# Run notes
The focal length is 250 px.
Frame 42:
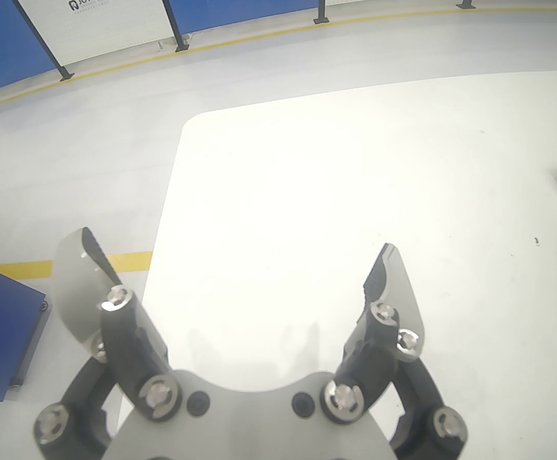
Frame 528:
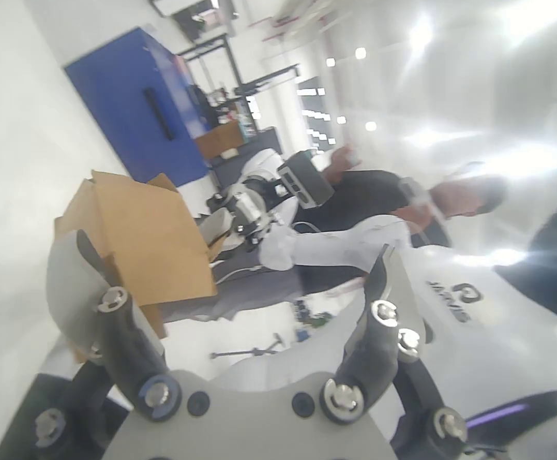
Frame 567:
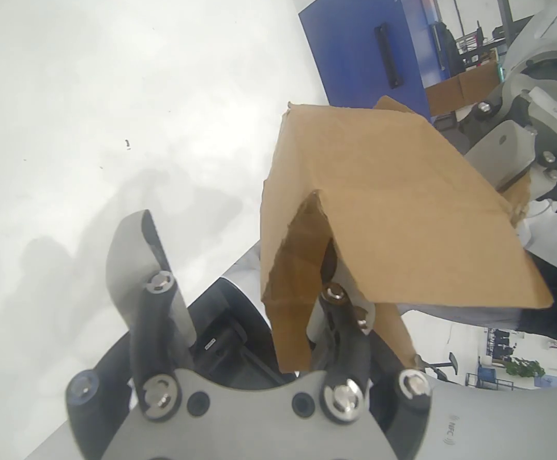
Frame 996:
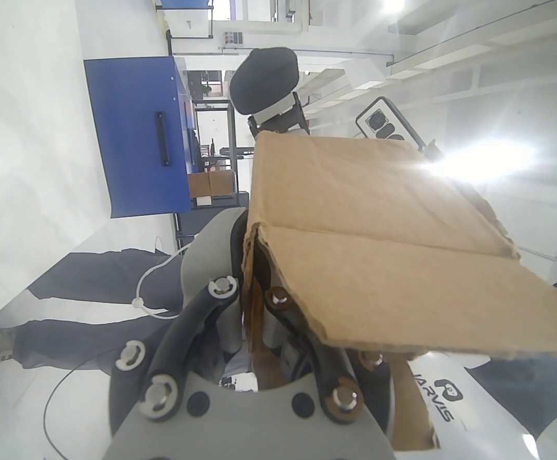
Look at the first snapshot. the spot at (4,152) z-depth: 1.87 m
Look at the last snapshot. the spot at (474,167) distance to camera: 4.96 m
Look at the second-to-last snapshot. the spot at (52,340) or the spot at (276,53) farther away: the spot at (276,53)
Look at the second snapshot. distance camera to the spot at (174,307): 0.94 m
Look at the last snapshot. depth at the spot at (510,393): 0.36 m
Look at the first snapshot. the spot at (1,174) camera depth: 1.70 m
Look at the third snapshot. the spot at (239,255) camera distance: 0.39 m
